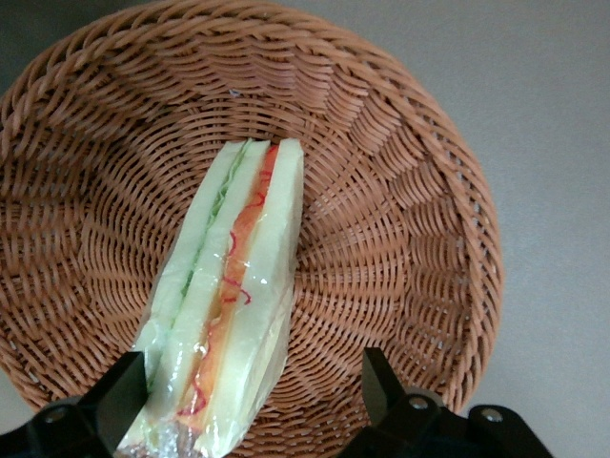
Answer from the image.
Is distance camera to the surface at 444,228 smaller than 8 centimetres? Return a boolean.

false

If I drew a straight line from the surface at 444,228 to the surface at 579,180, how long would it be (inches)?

4.0 inches

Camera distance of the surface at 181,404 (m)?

0.133 metres

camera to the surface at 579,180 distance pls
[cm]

22.2 centimetres

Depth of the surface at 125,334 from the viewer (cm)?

25.8 centimetres

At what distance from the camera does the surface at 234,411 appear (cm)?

13.3 centimetres

